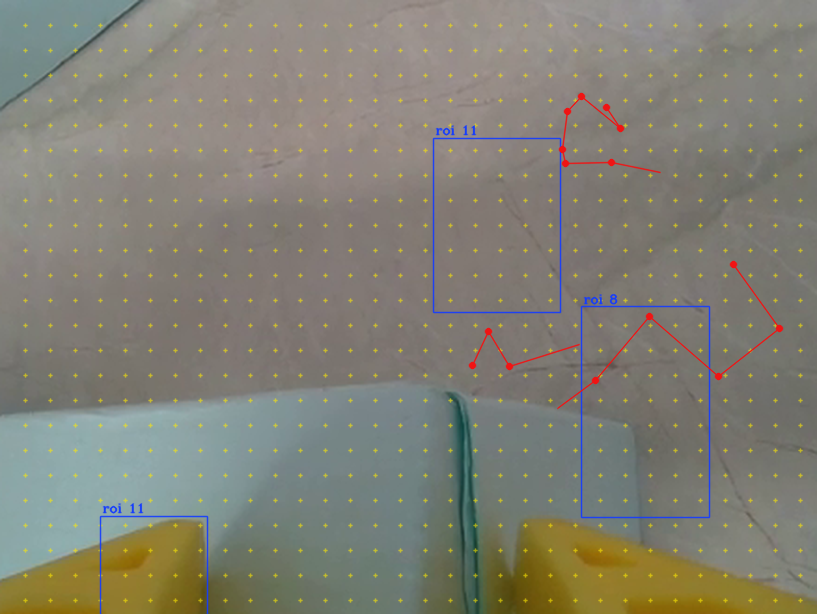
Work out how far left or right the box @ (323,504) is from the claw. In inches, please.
The horizontal offset in the image from the tool tip to the box @ (323,504) is 0.2 inches left.
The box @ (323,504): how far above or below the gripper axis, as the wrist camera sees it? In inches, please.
Seen from the wrist camera, the box @ (323,504) sits off the gripper axis vertically, at 0.3 inches up.
